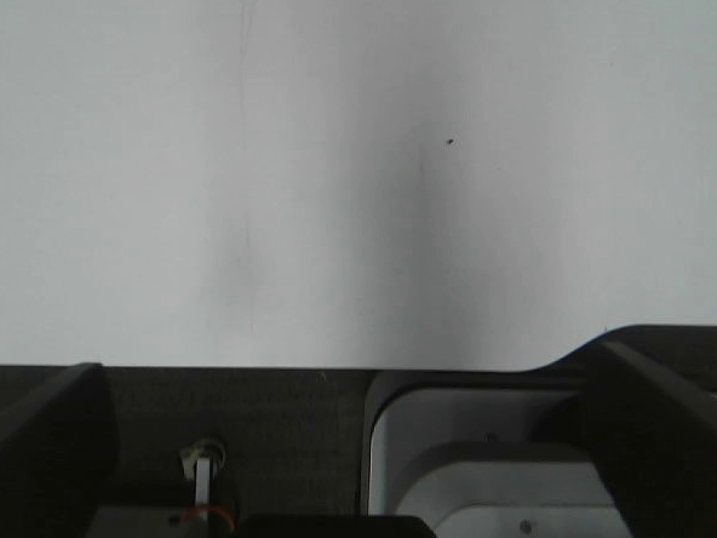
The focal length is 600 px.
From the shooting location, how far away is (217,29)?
266mm

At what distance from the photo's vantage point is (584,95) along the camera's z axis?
27.9cm

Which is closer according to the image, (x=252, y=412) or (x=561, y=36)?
(x=561, y=36)

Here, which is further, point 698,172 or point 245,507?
point 245,507

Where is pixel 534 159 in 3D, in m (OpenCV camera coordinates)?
(0.083, -0.052, 0.282)

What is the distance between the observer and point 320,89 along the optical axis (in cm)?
27.2

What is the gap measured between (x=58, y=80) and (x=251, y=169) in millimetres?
93

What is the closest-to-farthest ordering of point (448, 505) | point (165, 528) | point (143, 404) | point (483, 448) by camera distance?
point (448, 505), point (483, 448), point (165, 528), point (143, 404)

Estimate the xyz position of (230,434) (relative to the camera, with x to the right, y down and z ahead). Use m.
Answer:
(-0.232, 0.300, 1.100)

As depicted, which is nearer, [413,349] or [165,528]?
[413,349]

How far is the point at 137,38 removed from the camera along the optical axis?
0.264m

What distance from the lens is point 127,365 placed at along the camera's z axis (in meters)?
0.283

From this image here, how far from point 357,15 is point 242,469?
0.995 m

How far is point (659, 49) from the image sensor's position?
0.279 m

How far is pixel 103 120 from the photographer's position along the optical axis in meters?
0.268

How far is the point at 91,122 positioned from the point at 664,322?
286mm

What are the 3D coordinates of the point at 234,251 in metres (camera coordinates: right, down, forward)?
(-0.058, -0.008, 0.279)

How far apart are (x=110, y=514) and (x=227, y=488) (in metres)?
0.198

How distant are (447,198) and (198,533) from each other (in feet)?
3.114

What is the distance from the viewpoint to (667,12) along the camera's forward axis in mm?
276

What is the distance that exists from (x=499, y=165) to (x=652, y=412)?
0.646 ft

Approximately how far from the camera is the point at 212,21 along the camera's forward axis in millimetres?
265

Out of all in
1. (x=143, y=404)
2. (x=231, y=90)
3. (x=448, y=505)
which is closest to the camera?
(x=231, y=90)
